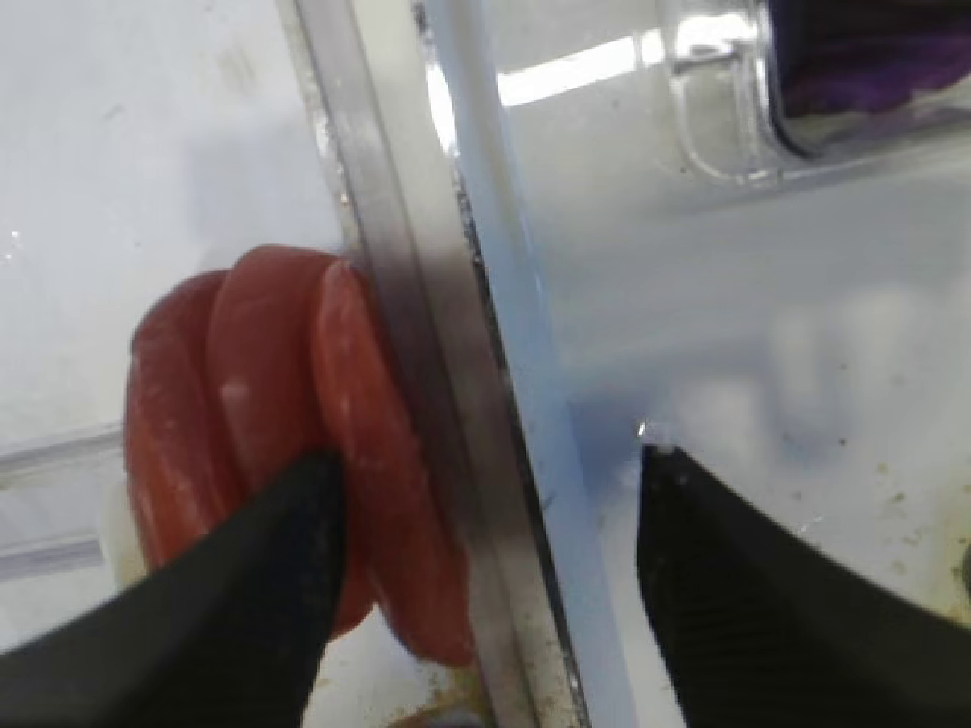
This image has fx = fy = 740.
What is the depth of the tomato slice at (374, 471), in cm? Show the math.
True span ≈ 1.3 cm
Edges: (348, 480), (422, 456)
Span in the image = √((422 − 348)² + (480 − 456)²) = 78 px
Depth = focal length × true span ÷ span in the image = 740 × 1.3 ÷ 78 = 12.3 cm
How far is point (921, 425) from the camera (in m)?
0.168
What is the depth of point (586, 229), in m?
0.170
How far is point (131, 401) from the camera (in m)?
0.139
